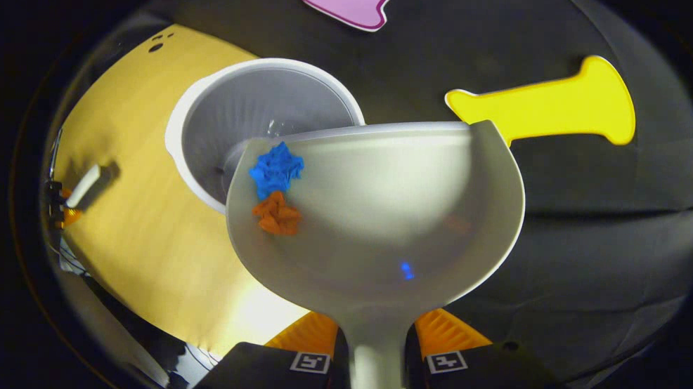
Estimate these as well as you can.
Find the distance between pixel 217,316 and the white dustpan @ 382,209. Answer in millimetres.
444 mm
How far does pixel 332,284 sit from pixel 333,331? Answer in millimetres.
51 mm
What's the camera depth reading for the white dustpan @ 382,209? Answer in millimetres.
171 mm
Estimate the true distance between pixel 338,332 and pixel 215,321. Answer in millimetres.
436 mm
